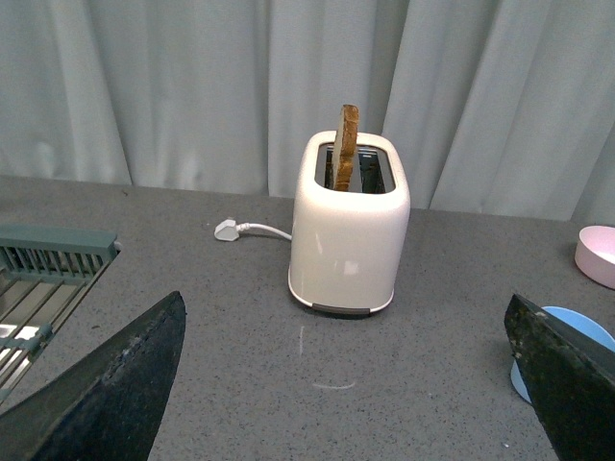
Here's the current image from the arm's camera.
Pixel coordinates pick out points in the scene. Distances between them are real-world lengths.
straight-line distance the point at (295,102) to the point at (76,31) = 36.0 centimetres
depth reading for the point at (115,107) = 68.3 centimetres
range to the point at (59,273) = 60.3 centimetres
depth at the point at (434,275) = 56.5 centimetres
